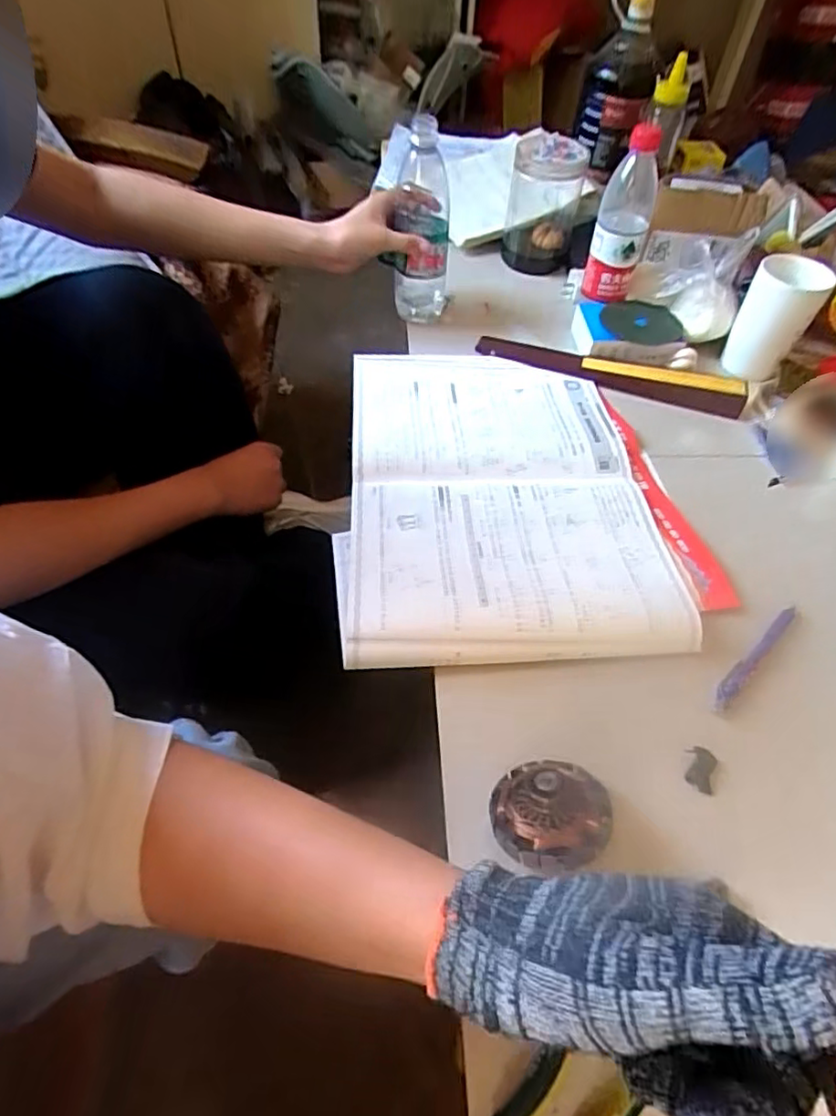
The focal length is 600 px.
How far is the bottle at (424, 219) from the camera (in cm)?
75.5
